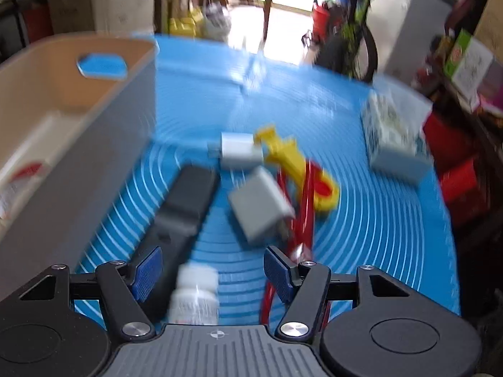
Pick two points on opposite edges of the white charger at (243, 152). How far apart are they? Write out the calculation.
True size: about 4.8 cm
Opposite edges: (220, 151), (263, 153)
Size in pixels = sqrt((263 - 220)^2 + (153 - 151)^2) = 43 px
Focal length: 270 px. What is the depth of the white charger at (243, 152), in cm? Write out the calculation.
Depth = focal length * true size / size in pixels = 270 * 4.8 / 43 = 30.1 cm
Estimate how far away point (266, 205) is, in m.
0.231
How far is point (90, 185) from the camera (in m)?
0.197
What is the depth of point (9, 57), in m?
0.788
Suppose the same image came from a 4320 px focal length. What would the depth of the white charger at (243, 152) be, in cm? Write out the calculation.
Depth = focal length * true size / size in pixels = 4320 * 4.8 / 43 = 482.2 cm
